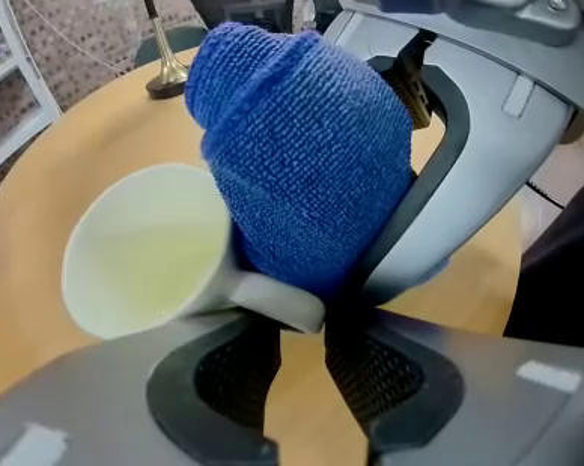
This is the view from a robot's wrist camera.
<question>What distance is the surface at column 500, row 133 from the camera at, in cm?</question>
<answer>5.8</answer>
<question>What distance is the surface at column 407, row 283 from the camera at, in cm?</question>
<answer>9.4</answer>
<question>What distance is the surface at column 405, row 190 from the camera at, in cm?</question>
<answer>8.6</answer>
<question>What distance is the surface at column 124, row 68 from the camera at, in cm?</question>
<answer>138.7</answer>
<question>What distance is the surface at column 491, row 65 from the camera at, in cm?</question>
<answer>5.3</answer>
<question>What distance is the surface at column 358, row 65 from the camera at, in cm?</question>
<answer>6.3</answer>
